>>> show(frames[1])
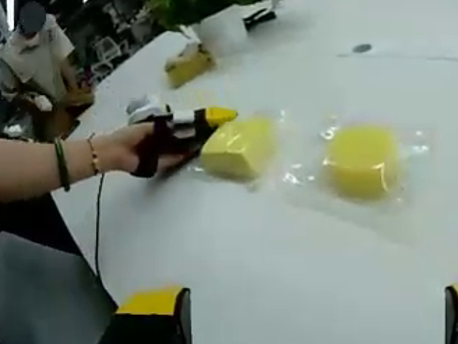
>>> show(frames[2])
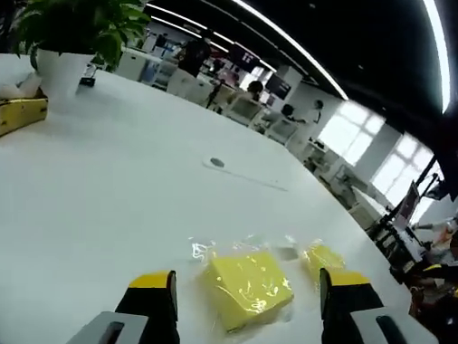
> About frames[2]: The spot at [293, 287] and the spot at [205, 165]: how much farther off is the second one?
19.7 centimeters.
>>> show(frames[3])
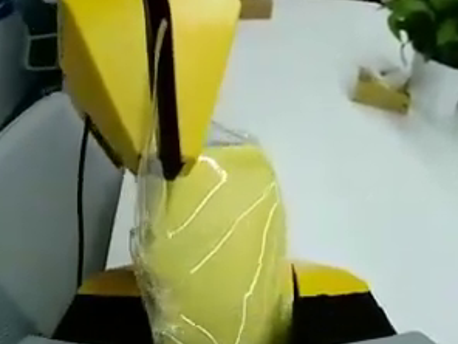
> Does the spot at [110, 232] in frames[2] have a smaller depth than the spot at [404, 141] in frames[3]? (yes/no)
Yes.
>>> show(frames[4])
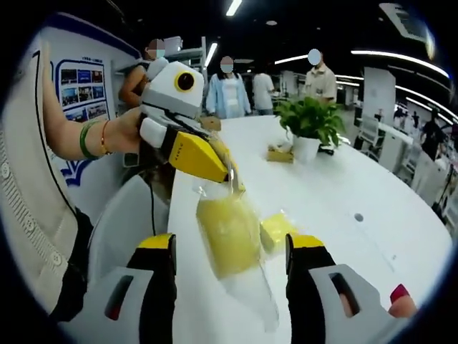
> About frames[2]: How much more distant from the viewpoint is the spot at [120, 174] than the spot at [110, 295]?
14.0 centimeters.
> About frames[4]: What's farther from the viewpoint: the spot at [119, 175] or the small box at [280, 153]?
The spot at [119, 175].
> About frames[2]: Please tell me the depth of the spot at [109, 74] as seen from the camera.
68.8 centimeters.
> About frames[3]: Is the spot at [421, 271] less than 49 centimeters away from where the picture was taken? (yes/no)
Yes.
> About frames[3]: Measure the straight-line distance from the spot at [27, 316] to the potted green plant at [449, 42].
80.9 centimeters.
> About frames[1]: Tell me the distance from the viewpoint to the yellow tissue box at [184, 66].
77.7 centimeters.
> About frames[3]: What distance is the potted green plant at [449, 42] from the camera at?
51.0 centimeters.
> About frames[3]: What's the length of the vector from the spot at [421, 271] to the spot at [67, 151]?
48.8 centimeters.
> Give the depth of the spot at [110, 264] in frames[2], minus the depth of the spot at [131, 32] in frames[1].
-481.4 centimeters.
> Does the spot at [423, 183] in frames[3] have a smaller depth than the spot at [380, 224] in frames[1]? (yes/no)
No.
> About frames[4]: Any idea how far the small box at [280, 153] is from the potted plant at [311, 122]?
21.3 centimeters.
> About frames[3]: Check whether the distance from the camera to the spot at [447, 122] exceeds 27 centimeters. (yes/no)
Yes.
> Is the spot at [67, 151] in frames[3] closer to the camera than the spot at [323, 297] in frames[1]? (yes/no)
No.
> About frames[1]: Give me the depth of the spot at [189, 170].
48.5 centimeters.
